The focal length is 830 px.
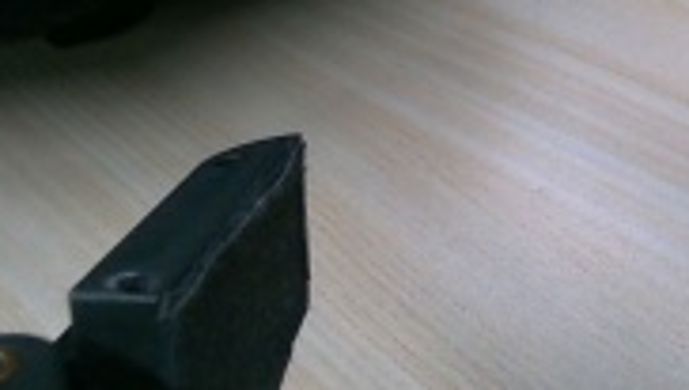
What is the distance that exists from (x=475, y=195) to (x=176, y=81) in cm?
8.5

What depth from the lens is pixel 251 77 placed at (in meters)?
0.209

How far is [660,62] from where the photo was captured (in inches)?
7.01

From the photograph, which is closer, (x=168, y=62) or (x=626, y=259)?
(x=626, y=259)

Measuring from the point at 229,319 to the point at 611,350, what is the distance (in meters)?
0.095

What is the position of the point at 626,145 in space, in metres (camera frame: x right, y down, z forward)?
(0.061, -0.010, 0.170)

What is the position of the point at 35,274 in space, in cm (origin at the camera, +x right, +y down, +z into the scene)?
(-6.5, 1.7, 19.6)

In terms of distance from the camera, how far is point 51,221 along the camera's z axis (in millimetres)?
203

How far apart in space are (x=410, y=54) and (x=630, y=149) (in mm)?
59

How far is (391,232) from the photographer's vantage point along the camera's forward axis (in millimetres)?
176

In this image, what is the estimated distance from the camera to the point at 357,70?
0.658 ft

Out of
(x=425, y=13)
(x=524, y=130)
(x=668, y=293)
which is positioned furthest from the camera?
(x=425, y=13)

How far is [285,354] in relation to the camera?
3.65 inches

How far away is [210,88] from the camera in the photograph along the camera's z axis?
0.691 feet

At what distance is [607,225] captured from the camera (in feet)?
0.533

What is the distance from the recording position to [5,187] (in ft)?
0.693

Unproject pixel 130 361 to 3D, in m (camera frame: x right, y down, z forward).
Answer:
(-0.016, 0.013, 0.070)

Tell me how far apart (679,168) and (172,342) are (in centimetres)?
12.7

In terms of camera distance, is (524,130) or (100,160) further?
(100,160)

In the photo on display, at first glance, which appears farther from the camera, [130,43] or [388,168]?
[130,43]

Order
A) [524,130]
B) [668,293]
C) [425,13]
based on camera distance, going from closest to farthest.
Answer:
1. [668,293]
2. [524,130]
3. [425,13]
